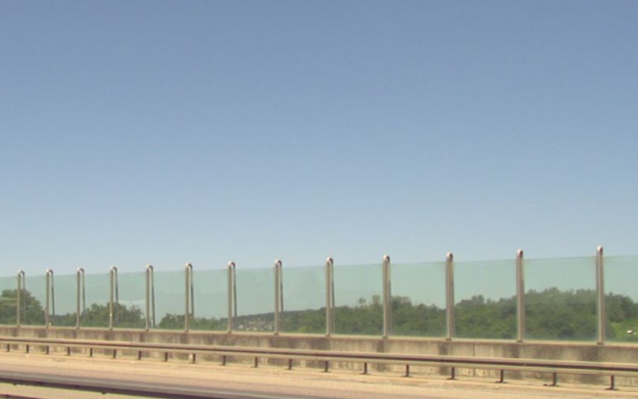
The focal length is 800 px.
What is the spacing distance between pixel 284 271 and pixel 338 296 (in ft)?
7.14

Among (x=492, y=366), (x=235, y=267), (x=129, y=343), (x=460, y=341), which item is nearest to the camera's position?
(x=492, y=366)

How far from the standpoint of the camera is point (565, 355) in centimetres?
2264

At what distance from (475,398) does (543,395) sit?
2744mm

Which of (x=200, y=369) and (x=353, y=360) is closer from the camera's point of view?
(x=353, y=360)

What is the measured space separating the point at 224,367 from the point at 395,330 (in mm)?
6030

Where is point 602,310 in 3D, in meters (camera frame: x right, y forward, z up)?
(7.20, 22.50, -2.86)

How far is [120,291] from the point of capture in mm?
31639

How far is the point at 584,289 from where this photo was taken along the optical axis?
75.4 ft

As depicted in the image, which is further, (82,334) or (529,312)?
(82,334)

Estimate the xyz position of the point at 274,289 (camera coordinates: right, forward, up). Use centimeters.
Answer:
(-155, 2747, -297)

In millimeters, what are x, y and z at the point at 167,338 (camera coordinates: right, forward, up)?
(-5655, 29476, -5017)

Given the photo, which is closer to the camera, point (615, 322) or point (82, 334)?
point (615, 322)

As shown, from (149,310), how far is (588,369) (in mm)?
15977

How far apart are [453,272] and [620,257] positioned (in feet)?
14.2

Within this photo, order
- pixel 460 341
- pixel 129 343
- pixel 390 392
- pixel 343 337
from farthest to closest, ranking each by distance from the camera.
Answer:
pixel 129 343 > pixel 343 337 > pixel 460 341 > pixel 390 392

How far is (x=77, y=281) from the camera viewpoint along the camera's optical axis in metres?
32.8

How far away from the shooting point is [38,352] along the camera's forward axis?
1306 inches

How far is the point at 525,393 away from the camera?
822 inches

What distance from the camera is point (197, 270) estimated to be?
2978 centimetres

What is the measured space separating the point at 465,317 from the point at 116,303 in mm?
14126

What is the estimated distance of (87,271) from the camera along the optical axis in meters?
32.8

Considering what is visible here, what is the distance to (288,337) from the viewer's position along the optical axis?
27054 millimetres
